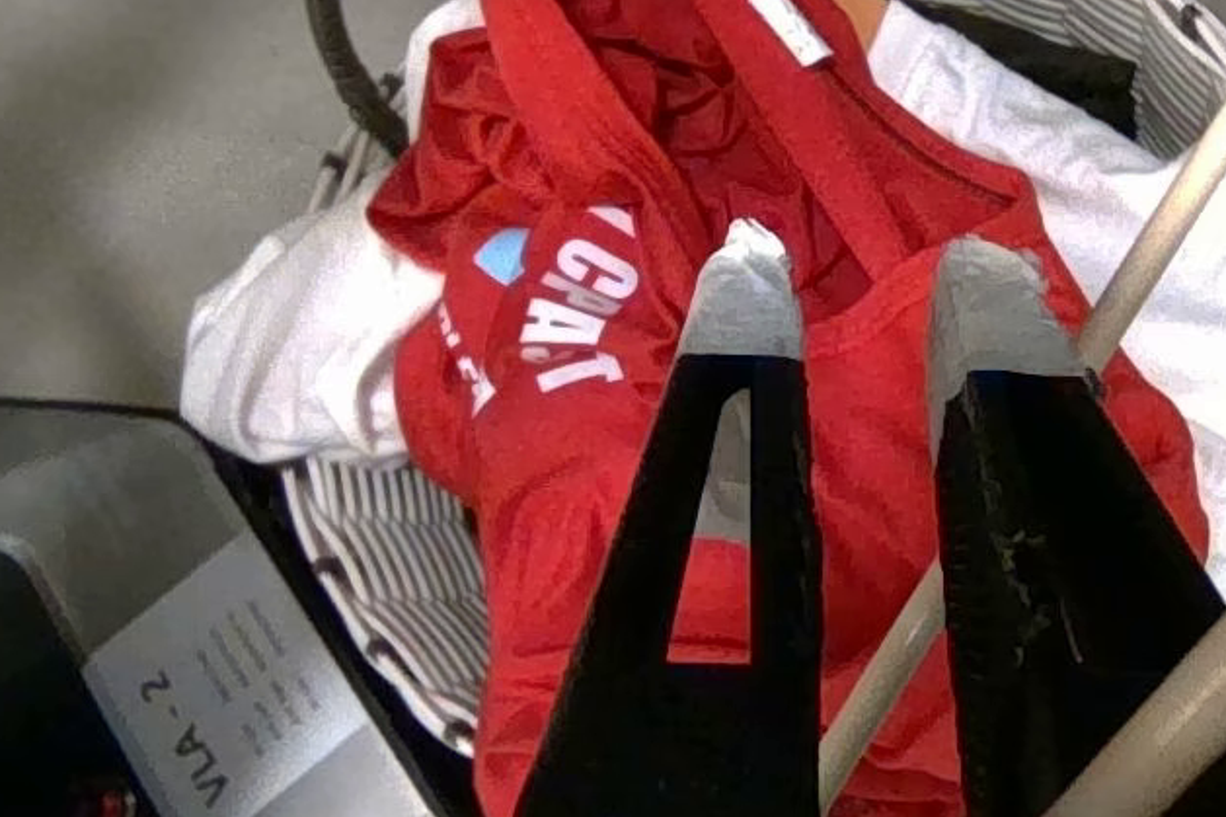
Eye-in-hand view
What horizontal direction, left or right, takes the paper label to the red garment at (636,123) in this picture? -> Right
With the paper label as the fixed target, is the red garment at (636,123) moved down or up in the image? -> Down
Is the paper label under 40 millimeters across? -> No
